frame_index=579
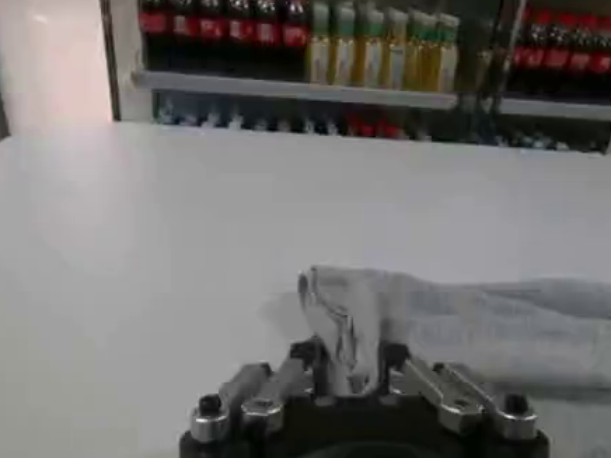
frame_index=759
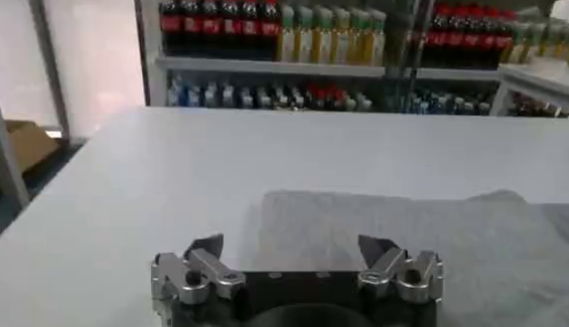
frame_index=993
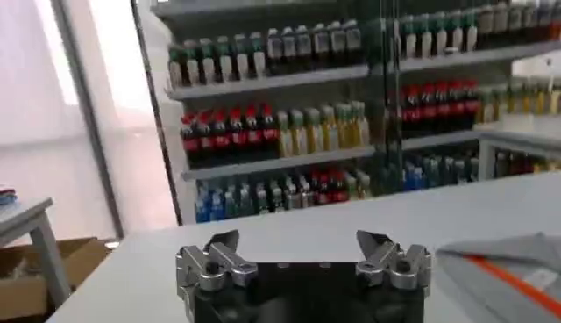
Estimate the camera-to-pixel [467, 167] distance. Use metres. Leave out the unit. 1.40
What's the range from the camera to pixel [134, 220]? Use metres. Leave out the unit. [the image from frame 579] 0.34
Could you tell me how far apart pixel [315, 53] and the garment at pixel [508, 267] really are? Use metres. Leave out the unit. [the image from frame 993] 1.13
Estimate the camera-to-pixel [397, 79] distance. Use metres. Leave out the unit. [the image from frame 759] 1.28
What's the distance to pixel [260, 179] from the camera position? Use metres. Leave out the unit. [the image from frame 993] 1.54
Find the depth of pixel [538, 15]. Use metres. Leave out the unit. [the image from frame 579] 1.31
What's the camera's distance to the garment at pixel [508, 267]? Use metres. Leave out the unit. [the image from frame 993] 0.35
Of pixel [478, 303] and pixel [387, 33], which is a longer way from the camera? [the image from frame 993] pixel [387, 33]
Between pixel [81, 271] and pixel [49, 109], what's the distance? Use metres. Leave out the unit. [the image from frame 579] 1.88
